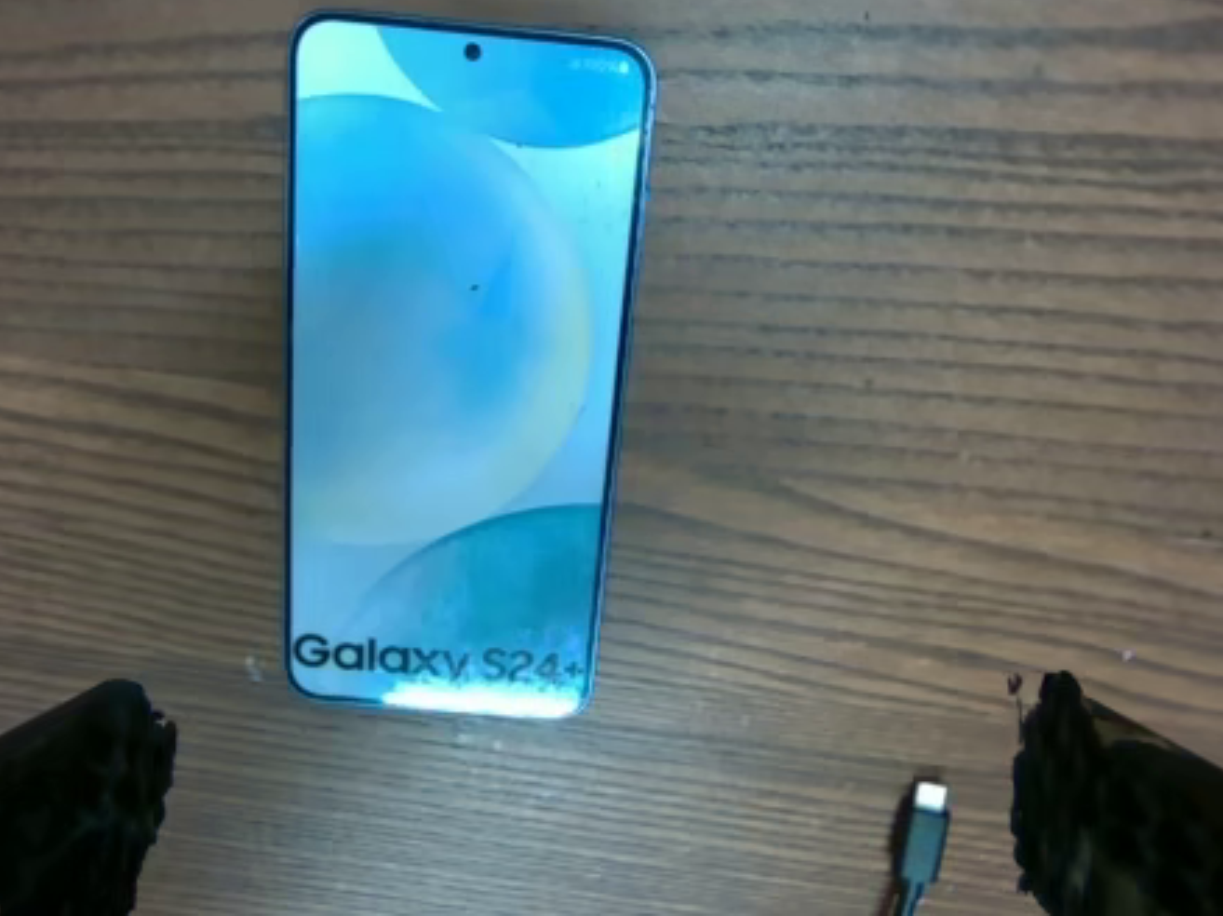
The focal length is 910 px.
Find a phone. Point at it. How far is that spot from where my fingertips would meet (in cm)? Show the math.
Where the fingertips would meet: pixel (593, 736), depth ≈ 9.5 cm
Phone: pixel (467, 124), depth ≈ 18.6 cm
Forward = object depth − fingertip depth = 18.6 − 9.5 = 9.1 cm
Right of the fingertips ≈ -2.7 cm
Down from the fingertips ≈ -9.3 cm
Straight-line distance = √(forward² + right² + down²) = √(9.1² + (-2.7)² + (-9.3)²) = 13.3 cm
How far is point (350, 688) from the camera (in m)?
0.221
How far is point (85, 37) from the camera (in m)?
0.188
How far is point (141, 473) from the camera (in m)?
0.213
